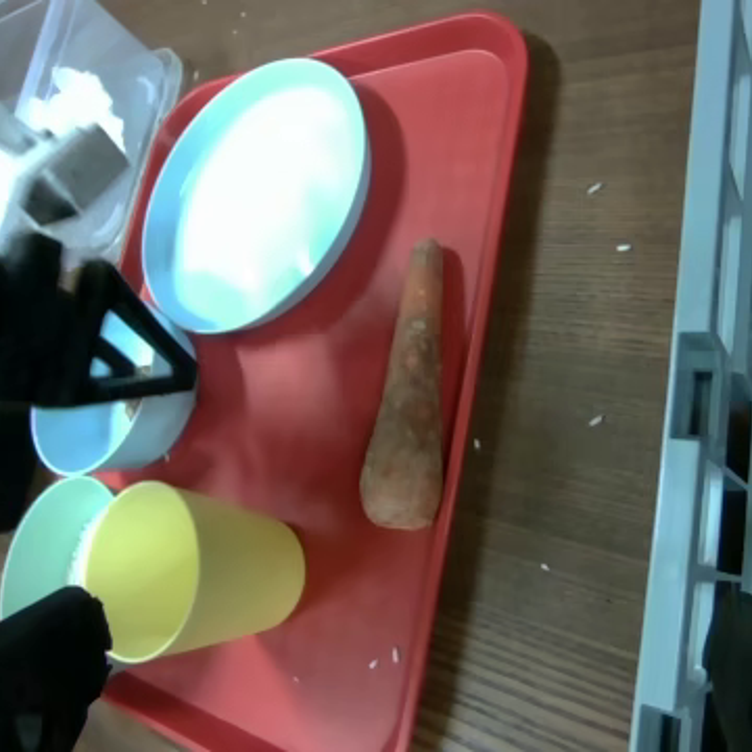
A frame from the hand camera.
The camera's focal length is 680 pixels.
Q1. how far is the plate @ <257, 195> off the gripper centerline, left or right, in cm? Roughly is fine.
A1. Left by 10cm.

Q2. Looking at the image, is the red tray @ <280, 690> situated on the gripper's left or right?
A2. Left.

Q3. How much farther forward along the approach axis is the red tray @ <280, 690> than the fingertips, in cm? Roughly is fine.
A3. Roughly 17cm.

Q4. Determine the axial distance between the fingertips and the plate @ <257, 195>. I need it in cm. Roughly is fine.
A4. Roughly 38cm.

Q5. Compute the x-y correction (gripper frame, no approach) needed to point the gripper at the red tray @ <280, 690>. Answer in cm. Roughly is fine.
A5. Left by 6cm, down by 21cm.

